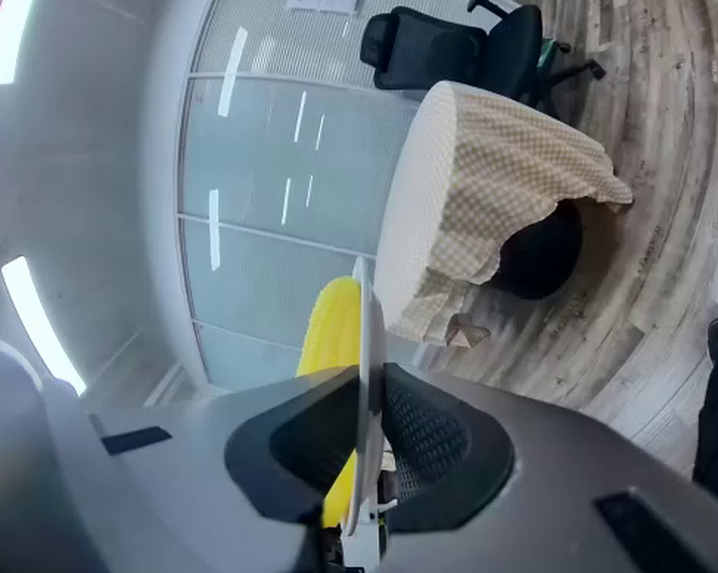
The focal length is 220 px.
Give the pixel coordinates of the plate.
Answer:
(366, 366)

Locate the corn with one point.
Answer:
(332, 329)

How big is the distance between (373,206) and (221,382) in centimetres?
269.3

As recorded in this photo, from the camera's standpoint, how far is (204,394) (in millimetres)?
2579

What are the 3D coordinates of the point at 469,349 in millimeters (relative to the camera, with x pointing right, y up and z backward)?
(724, -436, -1377)

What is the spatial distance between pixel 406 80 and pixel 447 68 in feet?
0.771

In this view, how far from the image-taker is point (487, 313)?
1261 millimetres

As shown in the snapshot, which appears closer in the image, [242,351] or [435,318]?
[435,318]

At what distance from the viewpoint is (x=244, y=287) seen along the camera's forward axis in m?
1.778

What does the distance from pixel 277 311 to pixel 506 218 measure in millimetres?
1819

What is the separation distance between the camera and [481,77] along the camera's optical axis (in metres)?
0.784

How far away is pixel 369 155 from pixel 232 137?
95.2 centimetres

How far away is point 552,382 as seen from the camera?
0.731 metres

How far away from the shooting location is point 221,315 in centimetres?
194.7

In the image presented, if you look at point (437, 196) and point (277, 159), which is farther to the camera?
point (277, 159)

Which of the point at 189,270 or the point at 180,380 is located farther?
the point at 180,380

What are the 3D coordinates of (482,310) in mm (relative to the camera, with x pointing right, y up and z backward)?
(784, -165, -1310)

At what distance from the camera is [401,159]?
40.86 inches

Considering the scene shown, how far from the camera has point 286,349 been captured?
2105mm
